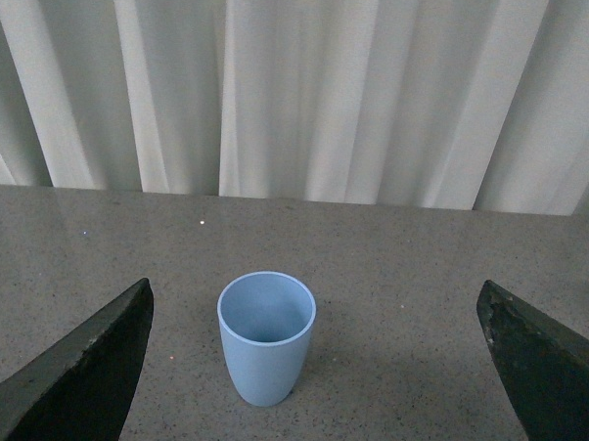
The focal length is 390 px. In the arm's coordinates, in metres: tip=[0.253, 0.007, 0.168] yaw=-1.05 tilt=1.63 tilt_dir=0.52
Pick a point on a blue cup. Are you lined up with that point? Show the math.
Blue cup: pixel (266, 309)
Spot straight below the gripper: below the picture
Error right in the picture: about -0.011 m
Error up in the picture: about 0.207 m
Picture right, in the arm's axes = (cos(yaw), sin(yaw)) = (cos(-1.05), sin(-1.05)) = (0.498, -0.867)
Picture up, in the arm's axes = (-sin(yaw), cos(yaw)) = (0.867, 0.498)
Move = error right * picture right + error up * picture up = -0.011 * (0.498, -0.867) + 0.207 * (0.867, 0.498) = (0.174, 0.113) m
New position = tip + move = (0.253, 0.007) + (0.174, 0.113) = (0.427, 0.120) m
Length of the move = sqrt(0.174^2 + 0.113^2) = 0.207 m
Lined up (within 0.02 m)? 0.207 >= 0.02, so no
